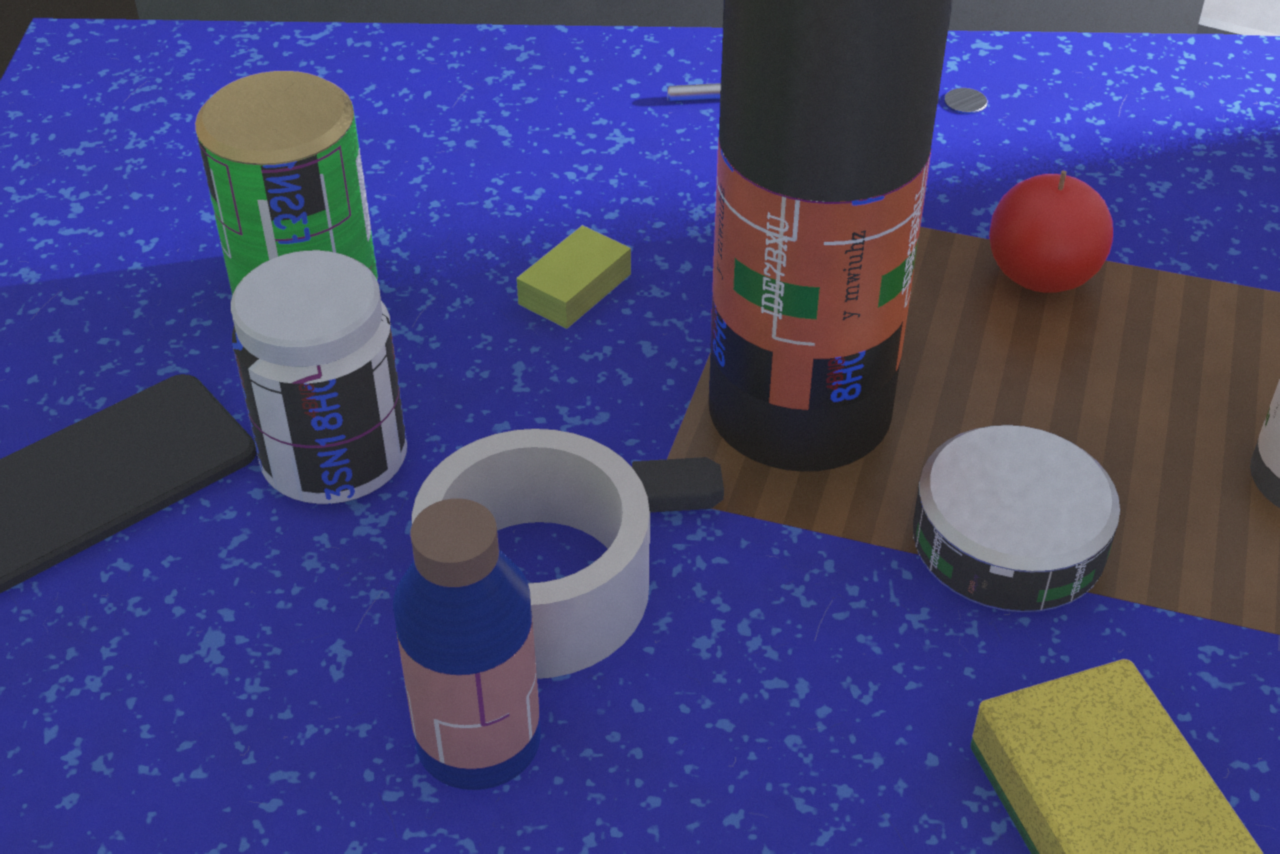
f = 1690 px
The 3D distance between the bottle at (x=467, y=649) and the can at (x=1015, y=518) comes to 250 mm.
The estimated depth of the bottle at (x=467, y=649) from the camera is 599 mm.
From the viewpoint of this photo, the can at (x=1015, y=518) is 713 mm away.
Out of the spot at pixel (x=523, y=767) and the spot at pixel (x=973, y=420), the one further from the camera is the spot at pixel (x=973, y=420).
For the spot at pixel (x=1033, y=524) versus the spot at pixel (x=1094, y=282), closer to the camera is the spot at pixel (x=1033, y=524).
